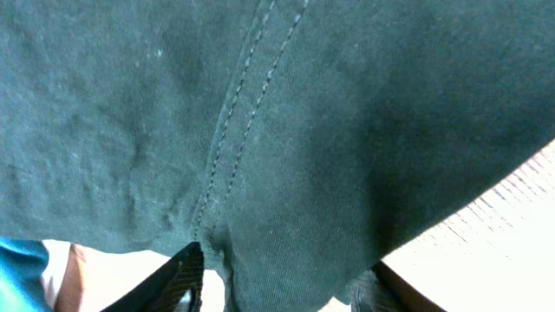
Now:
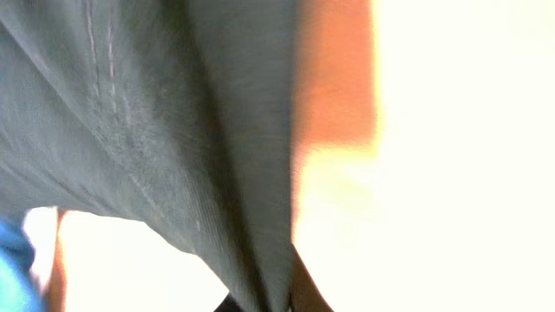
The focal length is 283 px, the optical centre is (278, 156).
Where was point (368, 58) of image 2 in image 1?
out of view
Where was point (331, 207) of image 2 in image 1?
out of view
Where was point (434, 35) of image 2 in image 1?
out of view
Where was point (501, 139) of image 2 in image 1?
out of view
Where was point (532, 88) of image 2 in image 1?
out of view
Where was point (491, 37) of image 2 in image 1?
out of view
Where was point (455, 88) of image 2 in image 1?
out of view
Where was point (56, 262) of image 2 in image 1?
[76, 266]
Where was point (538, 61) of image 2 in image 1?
out of view
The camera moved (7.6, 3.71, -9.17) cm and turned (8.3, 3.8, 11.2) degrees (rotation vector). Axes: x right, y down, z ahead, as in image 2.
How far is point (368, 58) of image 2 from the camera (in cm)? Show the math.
Same point in image 1: out of view, so can't triangulate
Depth ≈ 19.4 cm
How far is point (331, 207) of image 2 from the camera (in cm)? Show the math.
Same point in image 1: out of view, so can't triangulate
Depth ≈ 22.0 cm
